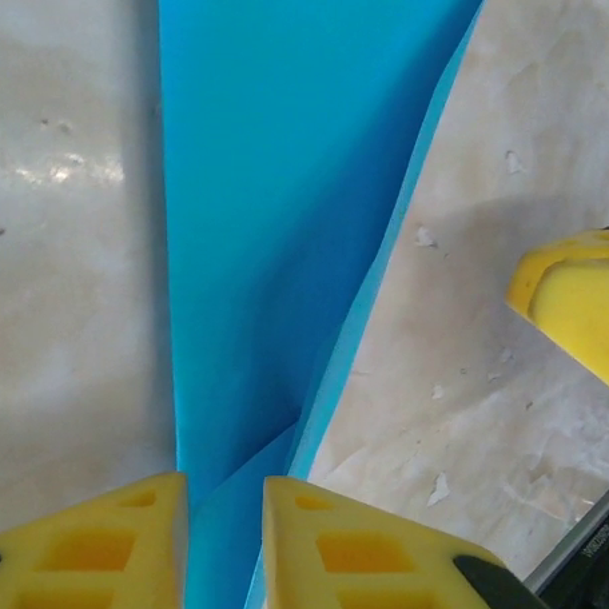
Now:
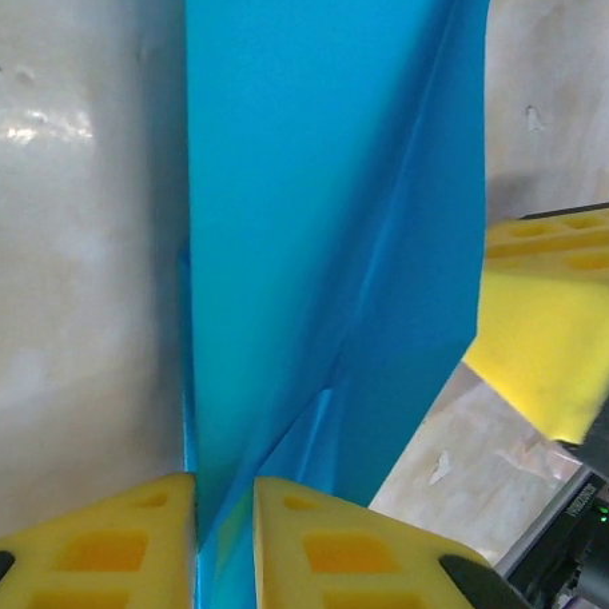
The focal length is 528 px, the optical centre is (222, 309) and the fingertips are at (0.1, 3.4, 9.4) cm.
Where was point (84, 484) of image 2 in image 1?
[101, 468]
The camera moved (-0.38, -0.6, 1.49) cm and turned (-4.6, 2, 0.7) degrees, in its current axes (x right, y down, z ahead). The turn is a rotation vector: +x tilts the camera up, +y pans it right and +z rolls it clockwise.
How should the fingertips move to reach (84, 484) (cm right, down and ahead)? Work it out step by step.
Match in image 1: (101, 468)
Lens distortion: small
With the camera's turn undone = (101, 468) rotated by (4.6, -2, -0.7) degrees = (86, 425)
Shift in y = 425 - 484 = -59 px
Pixels from centre = 425 - 309 = 116 px
Depth = (focal length * move down - pixels from centre * move ahead) / shift = (528 * (-0.6) - 116 * 1.49) / (-59) = (-316.8 - 172.84) / (-59) = -489.64 / (-59) = 8.3 cm
Right of the camera = (x - centre x) * depth / focal length = (84 - 222) * 8.3 / 528 = -2.2 cm
Down from the camera = (y - centre y) * depth / focal length = (484 - 309) * 8.3 / 528 = 2.8 cm
From the fingertips = (right, down, depth) - fingertips = (-2.2, 2.8, 8.3) - (0.1, 3.4, 9.4) = (-2.3, -0.6, -1.1) cm
Would the fingertips close on that exact spot? maybe
